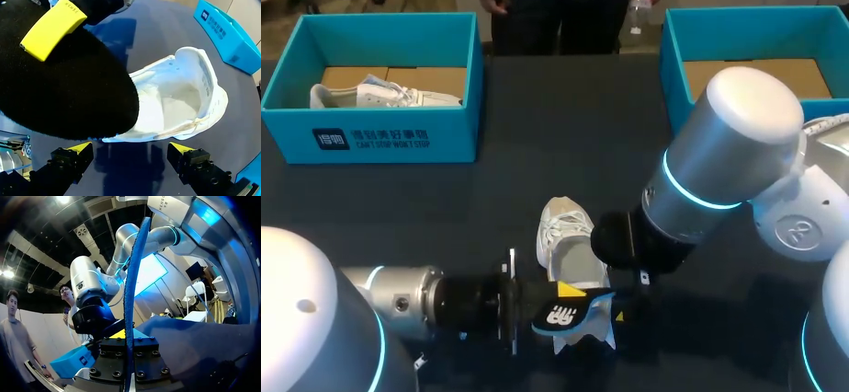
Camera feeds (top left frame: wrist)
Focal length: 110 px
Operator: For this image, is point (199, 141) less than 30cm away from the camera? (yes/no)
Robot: yes
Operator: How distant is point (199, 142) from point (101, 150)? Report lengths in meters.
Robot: 0.212m
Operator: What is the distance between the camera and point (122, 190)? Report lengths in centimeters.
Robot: 15.2cm
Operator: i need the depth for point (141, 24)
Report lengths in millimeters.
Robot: 317mm
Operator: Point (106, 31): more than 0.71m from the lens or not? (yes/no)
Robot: no
